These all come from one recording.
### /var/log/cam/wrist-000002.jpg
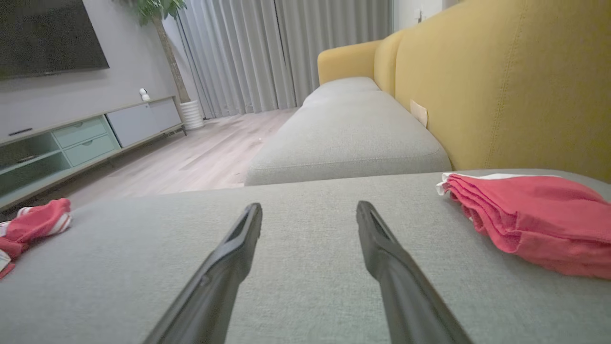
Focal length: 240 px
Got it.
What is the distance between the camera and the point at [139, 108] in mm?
approximately 2349 mm
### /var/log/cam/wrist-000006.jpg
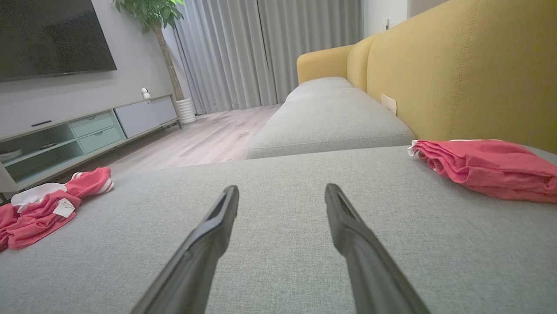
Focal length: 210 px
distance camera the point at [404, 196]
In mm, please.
approximately 284 mm
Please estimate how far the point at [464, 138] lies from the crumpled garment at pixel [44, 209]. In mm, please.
approximately 933 mm
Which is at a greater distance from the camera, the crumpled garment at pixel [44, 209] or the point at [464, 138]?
the point at [464, 138]
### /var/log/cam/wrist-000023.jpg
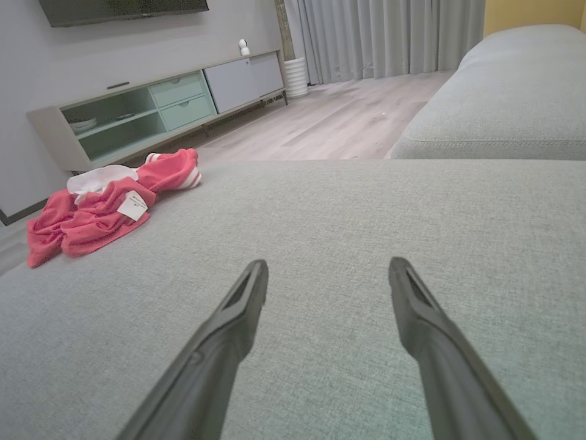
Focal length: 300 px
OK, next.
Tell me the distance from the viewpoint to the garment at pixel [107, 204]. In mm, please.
approximately 397 mm
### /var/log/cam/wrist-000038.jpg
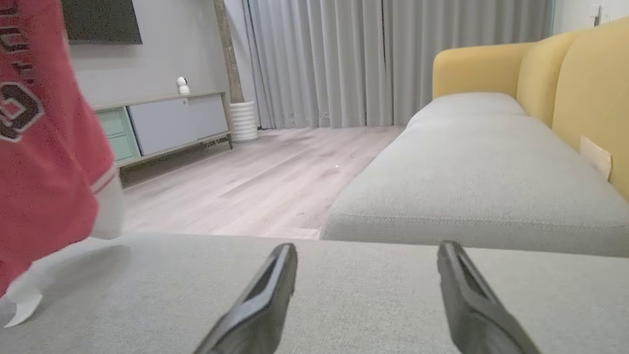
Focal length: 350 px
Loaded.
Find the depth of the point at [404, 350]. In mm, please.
approximately 233 mm
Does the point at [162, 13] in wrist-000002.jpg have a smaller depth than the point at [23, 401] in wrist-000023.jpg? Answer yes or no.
no
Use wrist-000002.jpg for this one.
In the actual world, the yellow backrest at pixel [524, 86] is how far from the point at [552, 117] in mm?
approximately 79 mm
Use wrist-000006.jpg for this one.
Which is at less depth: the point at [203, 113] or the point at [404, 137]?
the point at [404, 137]
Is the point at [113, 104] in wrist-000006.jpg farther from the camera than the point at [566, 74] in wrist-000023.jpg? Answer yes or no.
yes
